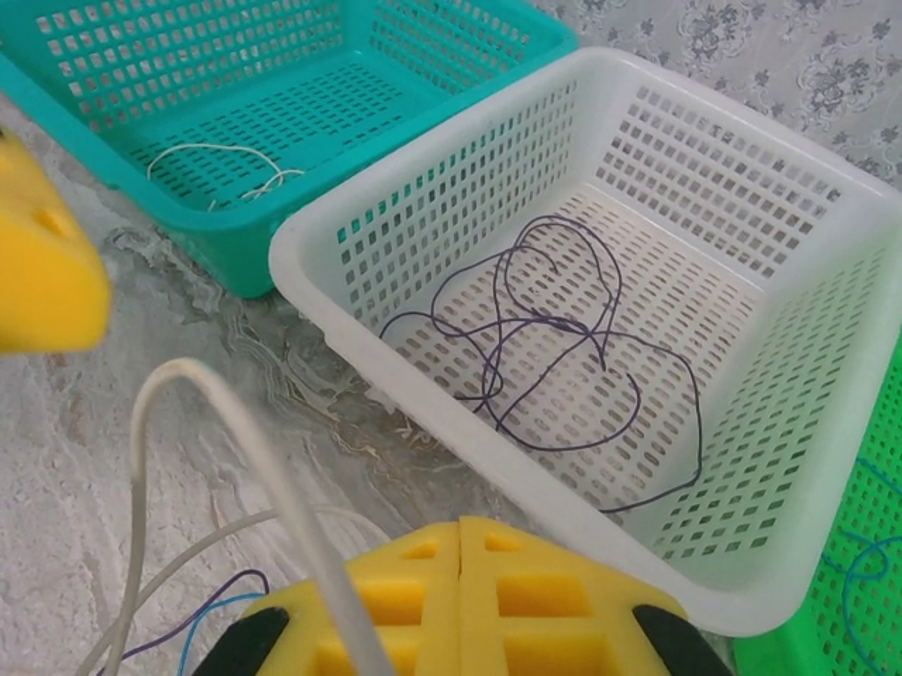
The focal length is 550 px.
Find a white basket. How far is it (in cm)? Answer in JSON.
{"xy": [753, 242], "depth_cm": 42.3}
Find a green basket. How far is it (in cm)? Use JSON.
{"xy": [812, 647], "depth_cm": 19.1}
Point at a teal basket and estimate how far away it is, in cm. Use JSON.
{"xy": [320, 85], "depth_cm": 51.1}
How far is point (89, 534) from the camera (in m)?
0.265
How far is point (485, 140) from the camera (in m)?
0.351
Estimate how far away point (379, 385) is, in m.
0.221
